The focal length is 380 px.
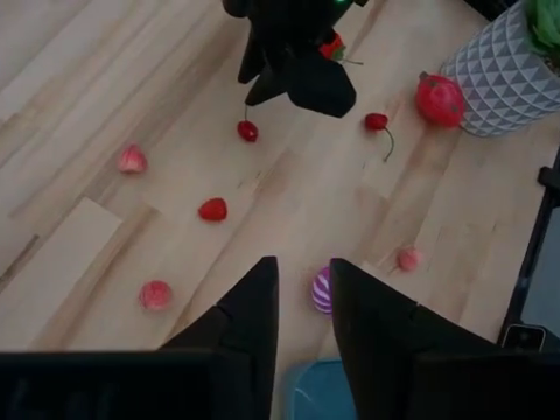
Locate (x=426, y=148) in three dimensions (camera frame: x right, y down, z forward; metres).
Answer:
(0.187, -0.078, 0.487)

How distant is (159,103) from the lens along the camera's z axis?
39.0 centimetres

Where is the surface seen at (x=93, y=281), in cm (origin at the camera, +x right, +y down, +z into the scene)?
(-16.7, 6.5, 33.3)

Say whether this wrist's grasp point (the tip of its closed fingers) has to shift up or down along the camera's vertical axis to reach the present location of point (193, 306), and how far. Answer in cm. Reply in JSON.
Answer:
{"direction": "down", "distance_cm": 7.1}

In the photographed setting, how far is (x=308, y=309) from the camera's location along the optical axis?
0.39 m

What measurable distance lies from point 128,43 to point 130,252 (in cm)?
22.1

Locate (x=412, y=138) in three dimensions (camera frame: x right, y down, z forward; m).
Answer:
(0.168, -0.091, 0.484)

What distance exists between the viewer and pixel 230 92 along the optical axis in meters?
0.42

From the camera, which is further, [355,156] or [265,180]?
[355,156]

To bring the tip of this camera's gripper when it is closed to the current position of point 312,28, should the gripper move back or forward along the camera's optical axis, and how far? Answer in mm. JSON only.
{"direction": "forward", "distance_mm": 204}

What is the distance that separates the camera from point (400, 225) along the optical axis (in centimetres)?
44.8

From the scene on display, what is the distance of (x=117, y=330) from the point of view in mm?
330

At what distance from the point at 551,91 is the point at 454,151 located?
0.12m

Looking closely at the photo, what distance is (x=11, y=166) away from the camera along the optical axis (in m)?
0.33

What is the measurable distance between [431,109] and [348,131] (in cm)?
11.0

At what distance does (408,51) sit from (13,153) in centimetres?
48.4

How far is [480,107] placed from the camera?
46.7 cm

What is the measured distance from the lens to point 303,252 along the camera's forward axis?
0.40 meters

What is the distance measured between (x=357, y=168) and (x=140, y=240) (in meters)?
0.25

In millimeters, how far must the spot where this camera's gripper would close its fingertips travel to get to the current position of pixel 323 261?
302

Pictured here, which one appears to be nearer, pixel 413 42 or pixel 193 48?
pixel 193 48

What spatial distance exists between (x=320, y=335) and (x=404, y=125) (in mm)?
281

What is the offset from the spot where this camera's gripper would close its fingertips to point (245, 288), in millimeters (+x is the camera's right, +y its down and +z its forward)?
(-15, -3, -27)

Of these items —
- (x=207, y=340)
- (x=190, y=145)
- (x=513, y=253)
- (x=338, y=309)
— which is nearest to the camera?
(x=207, y=340)

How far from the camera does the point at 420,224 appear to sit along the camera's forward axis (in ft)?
1.50

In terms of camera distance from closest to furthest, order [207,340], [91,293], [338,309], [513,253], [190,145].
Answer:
[207,340] < [338,309] < [91,293] < [190,145] < [513,253]
